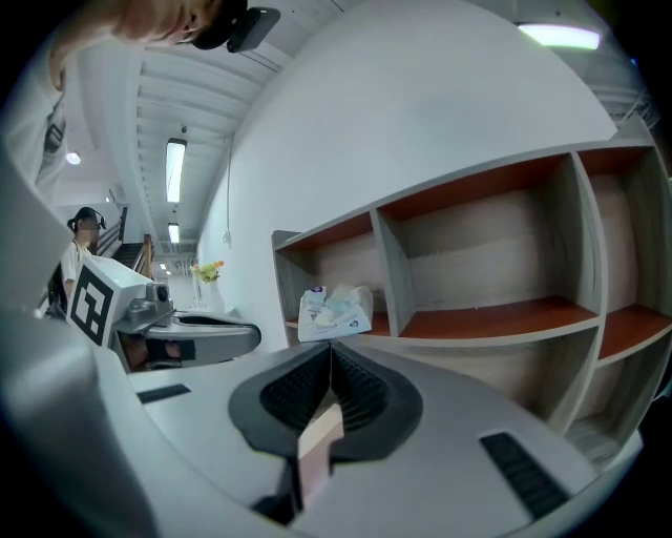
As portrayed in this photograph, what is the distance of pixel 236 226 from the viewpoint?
106.7 cm

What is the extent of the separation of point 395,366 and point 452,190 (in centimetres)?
24.6

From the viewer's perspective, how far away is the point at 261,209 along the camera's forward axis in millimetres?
769

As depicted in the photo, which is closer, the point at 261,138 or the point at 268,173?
the point at 268,173

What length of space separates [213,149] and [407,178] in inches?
92.87

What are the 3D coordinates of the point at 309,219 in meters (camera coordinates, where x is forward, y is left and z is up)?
(0.533, 0.089, 0.159)

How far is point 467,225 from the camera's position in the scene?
247 millimetres

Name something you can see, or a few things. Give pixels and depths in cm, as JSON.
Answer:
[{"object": "crumpled bag", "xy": [337, 313], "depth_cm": 30.2}]

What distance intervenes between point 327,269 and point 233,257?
1.024m

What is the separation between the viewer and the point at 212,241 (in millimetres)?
1782

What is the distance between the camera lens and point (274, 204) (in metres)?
0.683

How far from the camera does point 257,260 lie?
829 millimetres

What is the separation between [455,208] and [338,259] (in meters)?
0.315

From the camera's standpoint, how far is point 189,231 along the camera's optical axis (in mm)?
3363

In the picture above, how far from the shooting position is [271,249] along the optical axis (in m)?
0.718

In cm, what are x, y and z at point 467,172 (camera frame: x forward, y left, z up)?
(14.6, -16.5, 11.5)

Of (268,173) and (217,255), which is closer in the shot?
(268,173)

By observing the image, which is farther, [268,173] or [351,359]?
[268,173]
